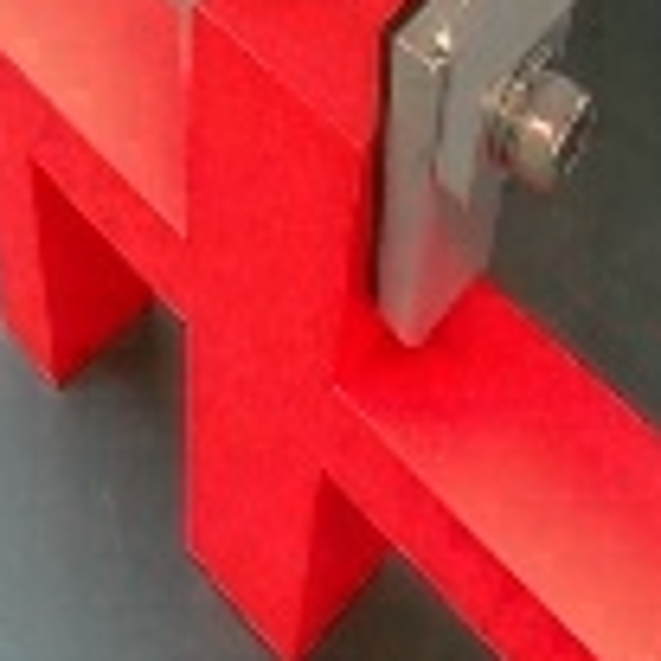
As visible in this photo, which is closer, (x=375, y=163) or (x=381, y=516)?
(x=375, y=163)

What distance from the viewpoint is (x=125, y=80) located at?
176 millimetres

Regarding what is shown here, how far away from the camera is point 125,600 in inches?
7.89

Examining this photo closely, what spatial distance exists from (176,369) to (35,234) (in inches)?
1.75

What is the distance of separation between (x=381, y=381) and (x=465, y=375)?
0.042 ft

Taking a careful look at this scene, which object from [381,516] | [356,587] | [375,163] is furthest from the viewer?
[356,587]

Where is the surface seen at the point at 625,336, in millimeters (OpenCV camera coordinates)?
(66, 1, 228)

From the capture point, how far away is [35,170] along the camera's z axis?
189mm

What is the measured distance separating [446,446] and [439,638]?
0.231ft

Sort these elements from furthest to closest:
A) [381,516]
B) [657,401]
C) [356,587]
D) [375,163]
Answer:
[657,401]
[356,587]
[381,516]
[375,163]

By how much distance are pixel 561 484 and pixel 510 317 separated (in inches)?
0.94

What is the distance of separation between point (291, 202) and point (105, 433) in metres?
0.099

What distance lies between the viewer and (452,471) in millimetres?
142

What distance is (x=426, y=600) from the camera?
0.209 meters

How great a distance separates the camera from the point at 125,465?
216 millimetres

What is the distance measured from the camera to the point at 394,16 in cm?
11.7

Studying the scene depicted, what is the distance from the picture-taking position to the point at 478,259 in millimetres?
145

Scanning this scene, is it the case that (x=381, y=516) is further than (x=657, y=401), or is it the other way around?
(x=657, y=401)

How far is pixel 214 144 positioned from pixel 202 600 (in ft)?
0.281

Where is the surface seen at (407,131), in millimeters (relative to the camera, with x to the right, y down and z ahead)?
(9, -18, 120)

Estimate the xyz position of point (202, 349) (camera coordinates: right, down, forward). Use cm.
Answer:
(-2.2, 0.3, 17.0)

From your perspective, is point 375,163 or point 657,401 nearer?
point 375,163

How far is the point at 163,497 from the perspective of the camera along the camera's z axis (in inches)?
8.40
